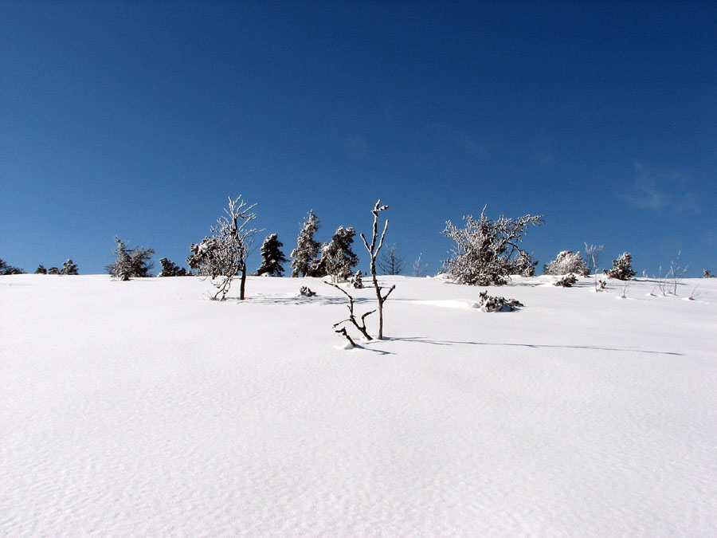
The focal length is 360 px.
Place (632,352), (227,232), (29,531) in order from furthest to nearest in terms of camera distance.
(227,232) > (632,352) > (29,531)

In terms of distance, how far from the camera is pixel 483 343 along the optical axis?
15.7ft

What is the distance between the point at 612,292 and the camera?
12.8 m

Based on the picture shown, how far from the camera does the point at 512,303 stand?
27.6ft

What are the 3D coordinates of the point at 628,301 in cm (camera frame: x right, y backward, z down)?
(740, -1001, 90)

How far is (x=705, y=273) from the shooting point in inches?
941

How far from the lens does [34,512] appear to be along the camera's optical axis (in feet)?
5.08

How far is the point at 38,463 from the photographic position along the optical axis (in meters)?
1.92

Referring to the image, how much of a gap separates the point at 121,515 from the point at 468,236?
15904mm

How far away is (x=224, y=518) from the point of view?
1535 millimetres

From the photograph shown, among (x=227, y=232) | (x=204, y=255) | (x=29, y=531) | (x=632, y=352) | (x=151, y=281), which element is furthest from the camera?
(x=204, y=255)

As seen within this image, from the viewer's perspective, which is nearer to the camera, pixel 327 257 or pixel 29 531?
pixel 29 531

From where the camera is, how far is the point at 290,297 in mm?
10297

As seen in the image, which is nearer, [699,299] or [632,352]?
[632,352]

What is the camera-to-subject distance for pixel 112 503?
1.62 meters

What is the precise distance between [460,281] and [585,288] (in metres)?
4.55

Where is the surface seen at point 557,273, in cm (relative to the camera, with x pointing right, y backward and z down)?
(1456, -2672, 35)

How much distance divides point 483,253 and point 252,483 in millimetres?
15077

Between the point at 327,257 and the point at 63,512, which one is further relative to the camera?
the point at 327,257

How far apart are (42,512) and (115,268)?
20.2 m

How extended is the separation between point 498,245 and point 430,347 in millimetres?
12633

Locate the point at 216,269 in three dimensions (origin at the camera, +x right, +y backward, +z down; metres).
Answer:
(-4.25, -10.91, 0.02)

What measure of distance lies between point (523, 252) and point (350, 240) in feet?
59.5
